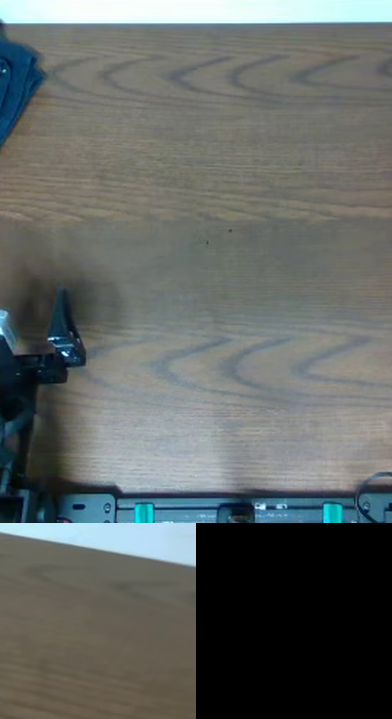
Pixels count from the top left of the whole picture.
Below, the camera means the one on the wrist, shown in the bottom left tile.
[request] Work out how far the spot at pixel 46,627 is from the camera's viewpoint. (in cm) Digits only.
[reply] 43.6
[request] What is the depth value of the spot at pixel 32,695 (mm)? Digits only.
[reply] 353
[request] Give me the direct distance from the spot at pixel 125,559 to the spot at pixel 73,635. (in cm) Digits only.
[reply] 22.5
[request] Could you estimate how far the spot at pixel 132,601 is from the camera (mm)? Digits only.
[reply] 532
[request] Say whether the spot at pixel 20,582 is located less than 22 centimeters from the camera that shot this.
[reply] No.
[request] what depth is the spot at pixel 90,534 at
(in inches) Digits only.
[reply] 24.3
